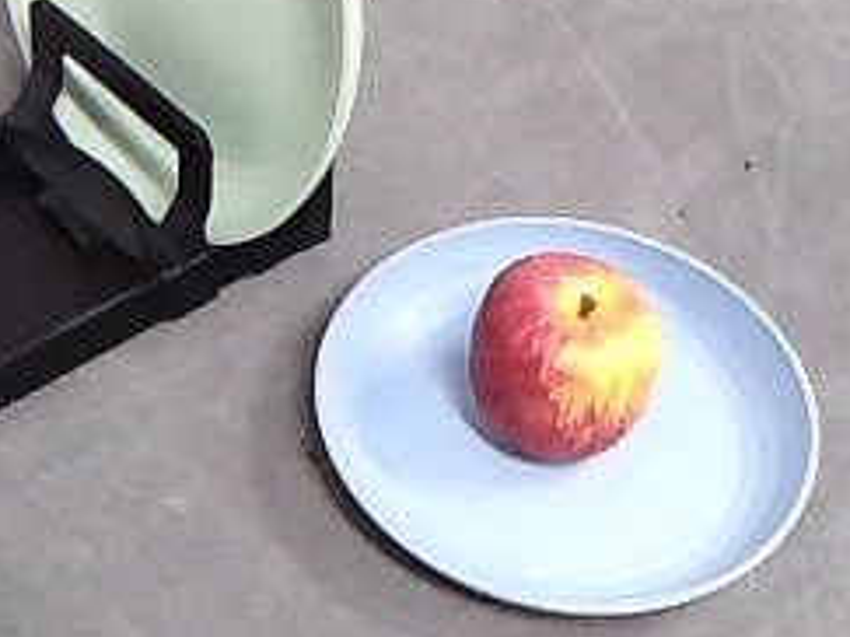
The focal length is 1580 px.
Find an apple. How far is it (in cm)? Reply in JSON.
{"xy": [568, 341], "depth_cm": 58.3}
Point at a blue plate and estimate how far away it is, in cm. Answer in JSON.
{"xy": [638, 526], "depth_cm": 60.4}
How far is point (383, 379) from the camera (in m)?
0.62
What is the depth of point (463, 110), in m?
0.73
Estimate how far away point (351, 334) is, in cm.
62.6
